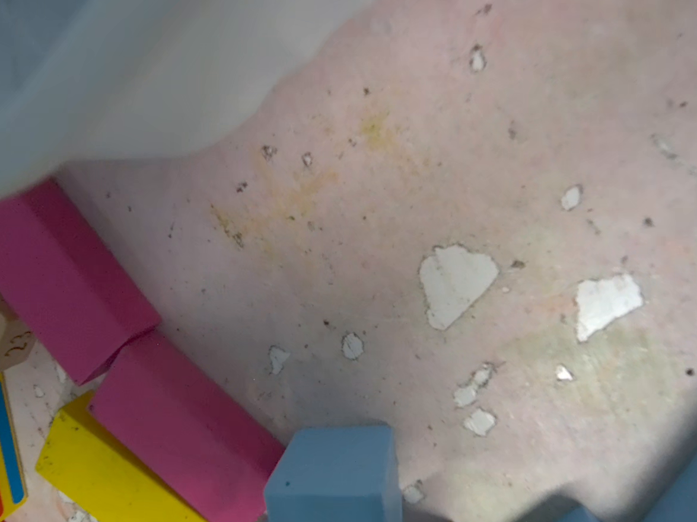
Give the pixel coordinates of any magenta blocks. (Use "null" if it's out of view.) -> <54, 275>
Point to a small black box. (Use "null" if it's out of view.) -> null
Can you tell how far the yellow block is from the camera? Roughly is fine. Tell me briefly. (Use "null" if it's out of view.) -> 114 millimetres from the camera.
